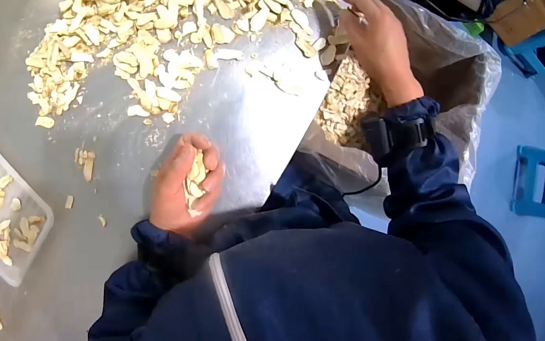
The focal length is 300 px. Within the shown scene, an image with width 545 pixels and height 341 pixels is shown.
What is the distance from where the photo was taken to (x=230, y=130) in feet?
1.338

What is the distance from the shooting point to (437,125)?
0.582 metres

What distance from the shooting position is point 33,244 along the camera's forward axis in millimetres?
364

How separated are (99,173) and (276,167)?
0.857 feet

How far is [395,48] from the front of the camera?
0.328 m

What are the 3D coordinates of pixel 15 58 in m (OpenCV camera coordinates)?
(-0.420, -0.202, 0.336)

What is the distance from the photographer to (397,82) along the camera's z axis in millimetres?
335

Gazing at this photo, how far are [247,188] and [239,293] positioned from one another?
213 millimetres

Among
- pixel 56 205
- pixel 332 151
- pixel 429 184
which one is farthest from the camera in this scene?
pixel 332 151

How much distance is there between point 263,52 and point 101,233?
1.200ft

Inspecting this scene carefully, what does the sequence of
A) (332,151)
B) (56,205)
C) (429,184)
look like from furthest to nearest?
(332,151) → (56,205) → (429,184)

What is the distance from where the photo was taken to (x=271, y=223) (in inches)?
15.13

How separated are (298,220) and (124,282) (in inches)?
9.88

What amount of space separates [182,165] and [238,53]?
7.11 inches

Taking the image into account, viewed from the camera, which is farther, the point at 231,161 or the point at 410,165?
the point at 231,161

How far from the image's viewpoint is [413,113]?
1.068ft

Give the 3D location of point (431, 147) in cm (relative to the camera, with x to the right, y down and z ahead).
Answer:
(20.3, -2.9, 33.7)

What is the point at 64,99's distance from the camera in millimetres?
358

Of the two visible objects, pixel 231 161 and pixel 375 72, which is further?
pixel 231 161

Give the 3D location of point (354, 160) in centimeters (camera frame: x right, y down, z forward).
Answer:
(15.1, -1.9, 52.9)

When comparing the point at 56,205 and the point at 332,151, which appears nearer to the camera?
the point at 56,205

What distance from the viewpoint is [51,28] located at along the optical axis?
1.089 ft

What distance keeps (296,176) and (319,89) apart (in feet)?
0.553
